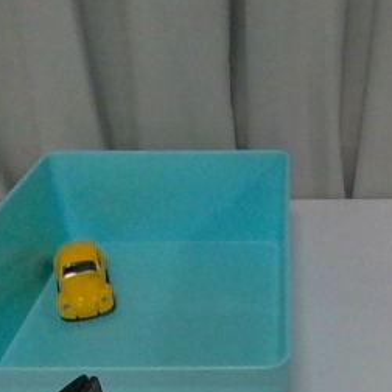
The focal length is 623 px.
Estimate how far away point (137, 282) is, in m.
0.597
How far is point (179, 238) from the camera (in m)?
0.638
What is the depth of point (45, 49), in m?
0.610
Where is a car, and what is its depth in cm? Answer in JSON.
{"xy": [83, 282], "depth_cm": 51.7}
